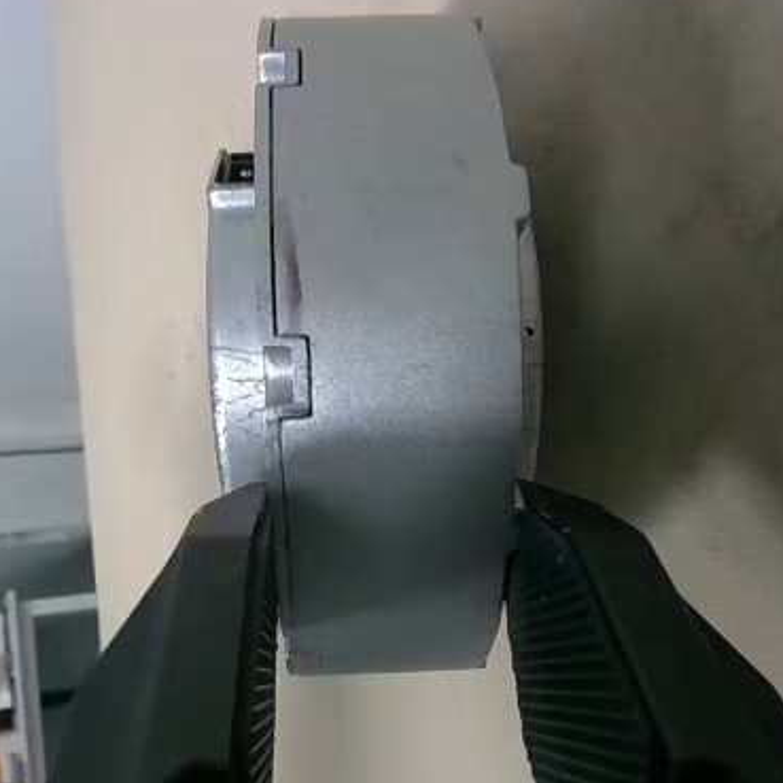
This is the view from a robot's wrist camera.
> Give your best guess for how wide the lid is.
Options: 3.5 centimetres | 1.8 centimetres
3.5 centimetres
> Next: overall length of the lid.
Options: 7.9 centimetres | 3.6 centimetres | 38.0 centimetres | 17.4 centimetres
7.9 centimetres
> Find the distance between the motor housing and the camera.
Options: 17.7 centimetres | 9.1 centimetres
9.1 centimetres
